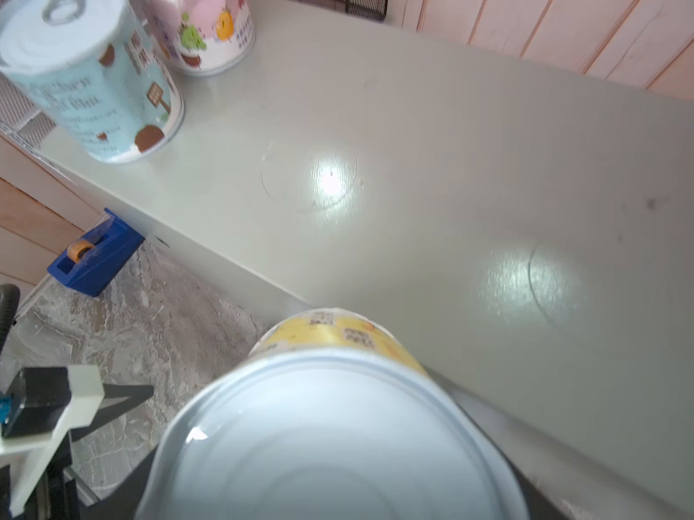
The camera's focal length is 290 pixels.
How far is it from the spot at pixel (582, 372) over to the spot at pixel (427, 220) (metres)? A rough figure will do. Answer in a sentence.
That's roughly 0.09 m.

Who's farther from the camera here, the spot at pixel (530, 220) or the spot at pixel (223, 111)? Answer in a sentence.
That's the spot at pixel (223, 111).

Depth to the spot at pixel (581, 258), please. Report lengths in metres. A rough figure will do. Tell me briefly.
0.16 m or so.

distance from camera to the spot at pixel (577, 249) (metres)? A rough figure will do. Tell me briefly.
0.16 m.

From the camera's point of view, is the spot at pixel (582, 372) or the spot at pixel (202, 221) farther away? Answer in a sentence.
The spot at pixel (202, 221), it's more distant.

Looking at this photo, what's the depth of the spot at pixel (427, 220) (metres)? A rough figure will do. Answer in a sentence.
It's 0.16 m away.

